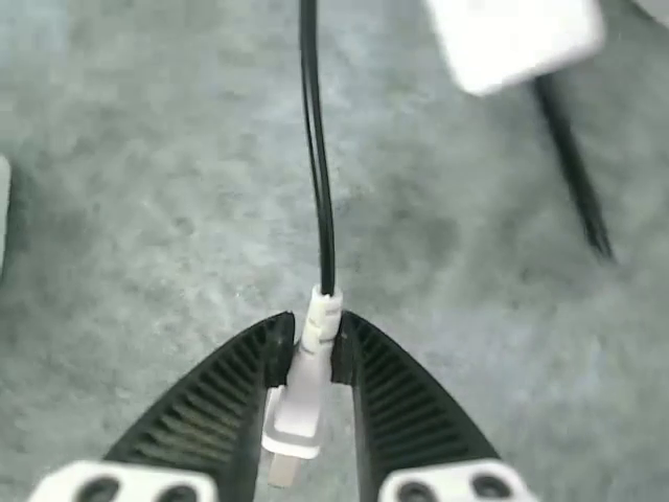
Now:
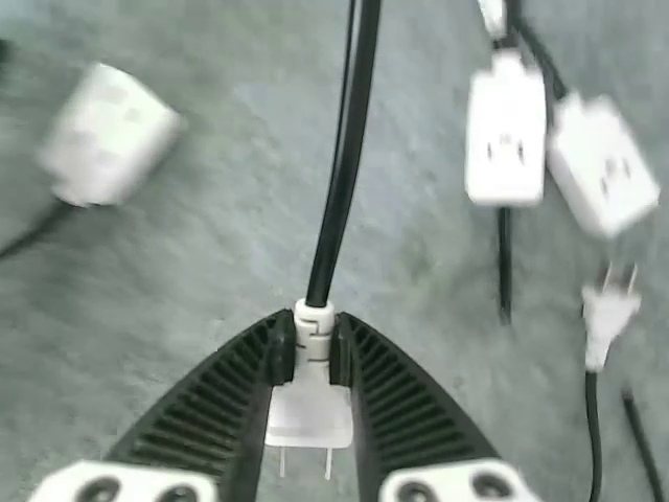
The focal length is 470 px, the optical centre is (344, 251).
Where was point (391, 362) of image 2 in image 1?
on the gripper
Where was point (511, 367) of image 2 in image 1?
[634, 320]
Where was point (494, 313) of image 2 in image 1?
[581, 250]
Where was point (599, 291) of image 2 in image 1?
out of view
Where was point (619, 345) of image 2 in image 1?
out of view
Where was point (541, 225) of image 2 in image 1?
[624, 87]
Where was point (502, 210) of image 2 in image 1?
[547, 89]
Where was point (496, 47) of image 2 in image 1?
out of view
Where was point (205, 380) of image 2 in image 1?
on the gripper
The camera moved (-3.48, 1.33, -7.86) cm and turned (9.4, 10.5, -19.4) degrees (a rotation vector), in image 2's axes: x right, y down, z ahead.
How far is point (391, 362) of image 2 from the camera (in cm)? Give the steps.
In image 1: it moves with the camera, so can't triangulate
Depth by eye ~ 11.0 cm
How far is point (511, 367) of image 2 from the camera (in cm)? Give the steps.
In image 1: (634, 320)
Lens distortion: small
Corrected for the turn = (634, 320) rotated by (-9.4, -10.5, 19.4) degrees = (490, 468)
Shift in y = 468 - 367 = 101 px
Pixels from centre = 468 - 251 = 217 px
Depth = (focal length * move down - pixels from centre * move ahead) / shift = (470 * 1.33 - 217 * (-7.86)) / 101 = (625.1 - (-1705.62)) / 101 = 2330.72 / 101 = 23.1 cm
